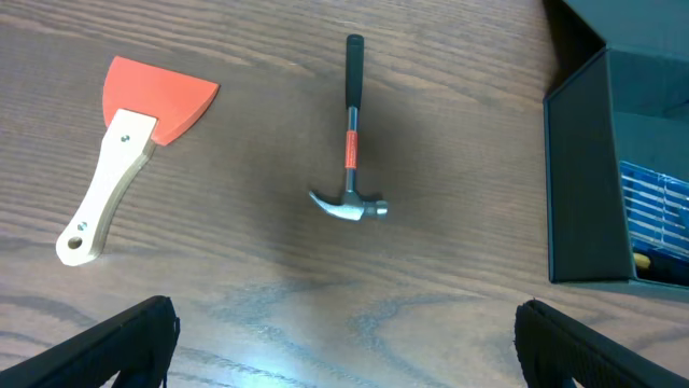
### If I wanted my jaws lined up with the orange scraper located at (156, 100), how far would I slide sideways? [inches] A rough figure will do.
left by 7

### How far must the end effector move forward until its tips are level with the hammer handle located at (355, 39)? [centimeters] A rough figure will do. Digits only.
30

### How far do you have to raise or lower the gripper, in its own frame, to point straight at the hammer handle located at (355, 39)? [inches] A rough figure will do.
up by 2

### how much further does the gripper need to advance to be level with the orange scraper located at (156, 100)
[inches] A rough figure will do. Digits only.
9

